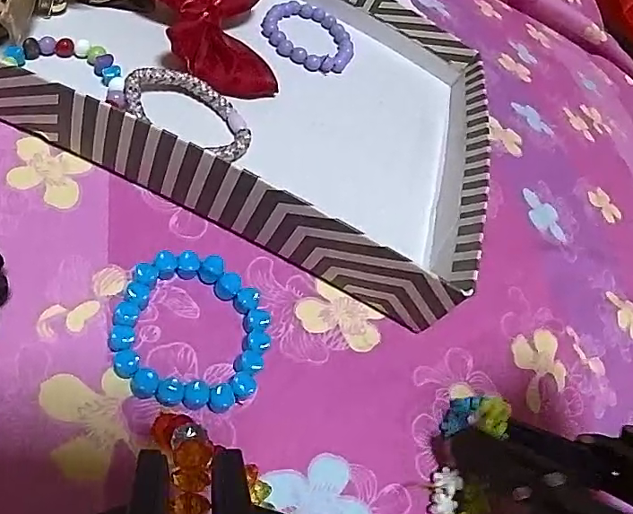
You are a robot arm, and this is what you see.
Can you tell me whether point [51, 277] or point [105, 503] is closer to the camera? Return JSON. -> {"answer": "point [105, 503]"}
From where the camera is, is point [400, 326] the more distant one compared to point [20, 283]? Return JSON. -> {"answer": true}
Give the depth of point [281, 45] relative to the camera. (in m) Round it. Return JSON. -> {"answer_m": 0.32}
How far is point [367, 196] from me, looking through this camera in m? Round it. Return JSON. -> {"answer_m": 0.28}
